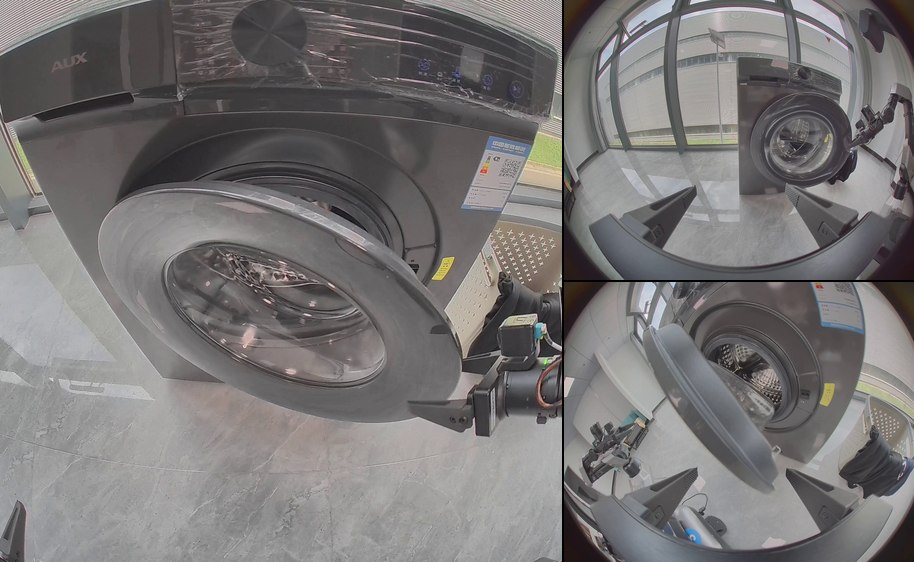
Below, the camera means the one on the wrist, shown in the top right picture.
Now find how far the point at (654,169) is from the point at (809,77).
A) 42.7cm B) 81.6cm C) 155.8cm
C
Measure the point at (664,74) to the point at (690,101), straight line.
A) 27.8cm B) 16.9cm C) 74.8cm D) 45.6cm
D
Depth estimate for the point at (785,76), please.
A) 32.0cm B) 20.3cm
A
Which is at less depth: the point at (654,169) or the point at (783,92)?
A) the point at (654,169) B) the point at (783,92)
B
Report the depth difference of the point at (664,74) with respect to the point at (809,77).
A) 46.0cm B) 22.9cm
A
